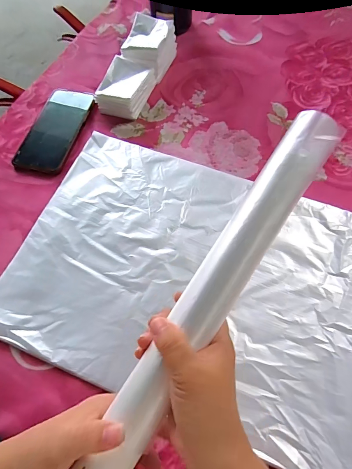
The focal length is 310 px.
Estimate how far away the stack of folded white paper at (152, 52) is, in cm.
53.0
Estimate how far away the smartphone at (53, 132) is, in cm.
48.9
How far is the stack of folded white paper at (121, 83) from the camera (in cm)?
49.8
